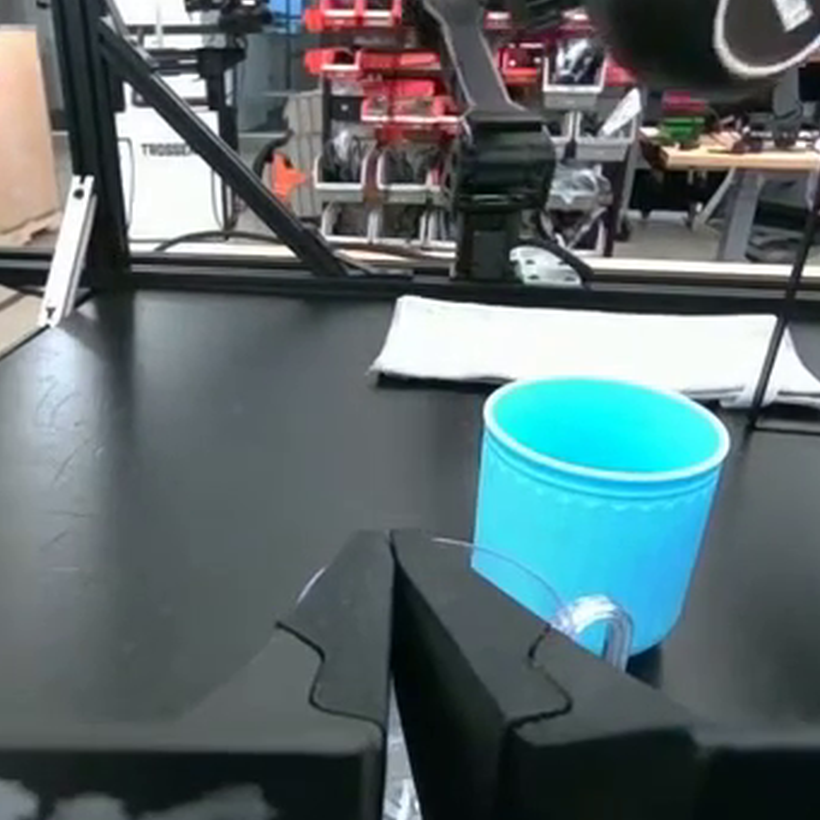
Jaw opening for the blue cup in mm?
81
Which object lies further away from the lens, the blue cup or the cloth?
cloth
